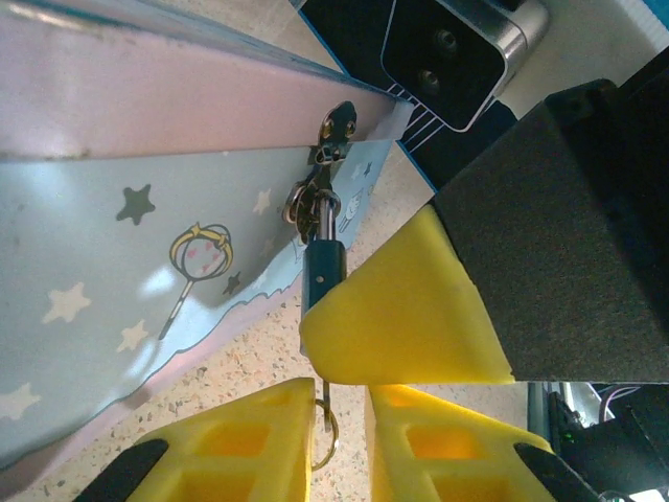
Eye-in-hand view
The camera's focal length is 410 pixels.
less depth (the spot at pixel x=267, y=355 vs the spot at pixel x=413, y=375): spot at pixel x=413, y=375
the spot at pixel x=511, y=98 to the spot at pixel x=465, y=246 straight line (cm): 8.6
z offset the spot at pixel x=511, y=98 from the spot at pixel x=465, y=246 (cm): 6.1
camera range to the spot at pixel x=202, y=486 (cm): 6.0
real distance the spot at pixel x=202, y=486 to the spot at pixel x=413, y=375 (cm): 4.1
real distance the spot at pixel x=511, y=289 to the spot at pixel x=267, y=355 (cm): 15.5
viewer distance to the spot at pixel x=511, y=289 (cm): 7.2
